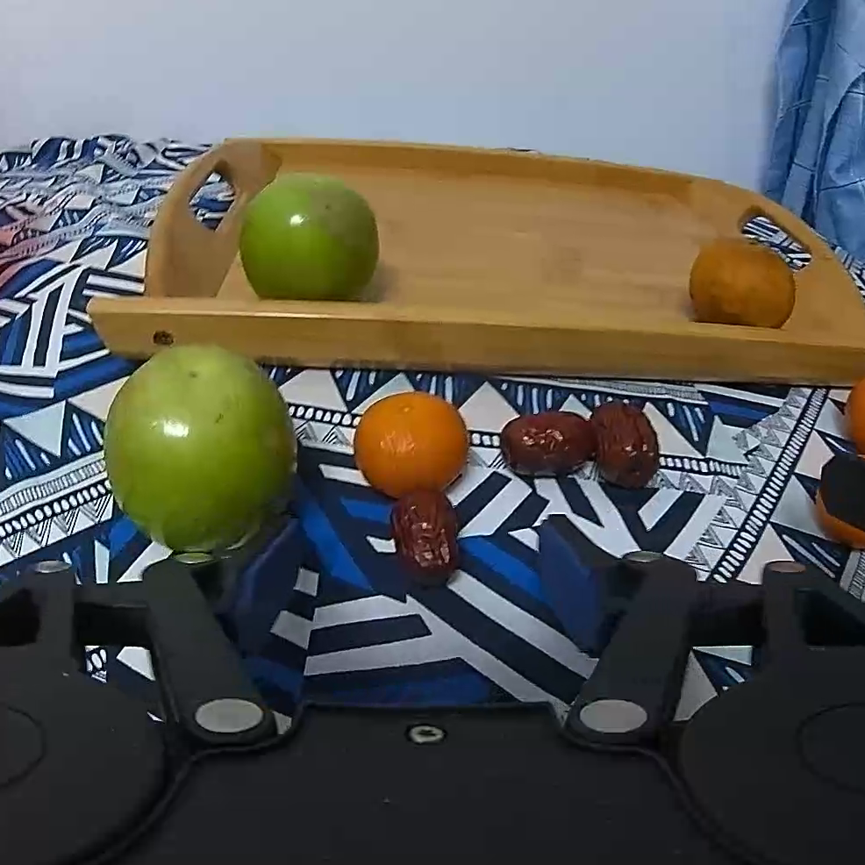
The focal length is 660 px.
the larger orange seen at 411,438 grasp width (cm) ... 3.4
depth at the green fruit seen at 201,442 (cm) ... 15.4
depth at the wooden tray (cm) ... 32.9
